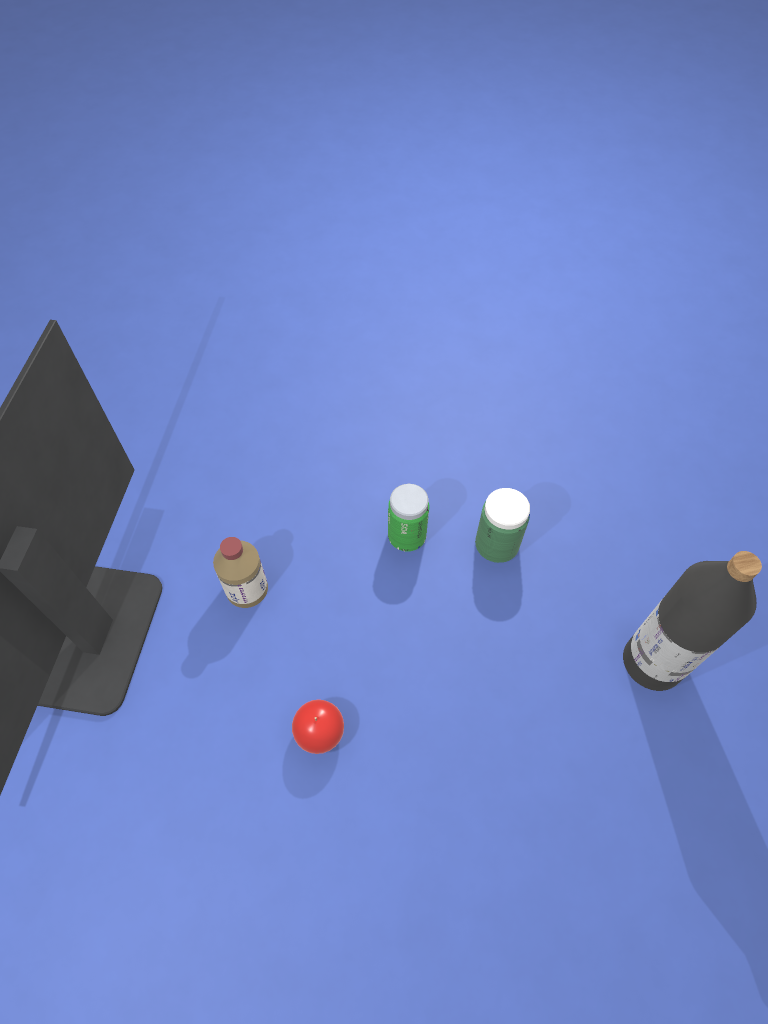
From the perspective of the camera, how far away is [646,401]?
1286 mm

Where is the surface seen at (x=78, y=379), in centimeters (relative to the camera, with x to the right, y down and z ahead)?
(-39.8, -17.2, 91.7)

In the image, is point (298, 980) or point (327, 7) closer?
point (298, 980)

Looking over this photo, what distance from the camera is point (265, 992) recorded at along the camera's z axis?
0.818m

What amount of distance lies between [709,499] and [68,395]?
3.260 feet

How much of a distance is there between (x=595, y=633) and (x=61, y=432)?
2.603 ft

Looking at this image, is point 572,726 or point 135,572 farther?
point 135,572

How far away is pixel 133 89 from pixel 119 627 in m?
1.522

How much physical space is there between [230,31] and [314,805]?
2.079 meters

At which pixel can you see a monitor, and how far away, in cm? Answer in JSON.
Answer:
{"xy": [75, 512], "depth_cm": 95.3}

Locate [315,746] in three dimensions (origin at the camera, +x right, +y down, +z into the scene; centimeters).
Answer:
(-8.9, 30.5, 91.6)

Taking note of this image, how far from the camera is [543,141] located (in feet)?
5.630

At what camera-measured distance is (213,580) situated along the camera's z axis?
109.6 cm

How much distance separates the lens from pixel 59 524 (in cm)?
91.7

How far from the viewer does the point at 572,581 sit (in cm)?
109.5

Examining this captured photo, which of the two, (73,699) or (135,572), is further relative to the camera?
(135,572)

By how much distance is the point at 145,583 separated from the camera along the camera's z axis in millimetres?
1082

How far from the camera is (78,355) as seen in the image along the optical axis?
4.408 feet
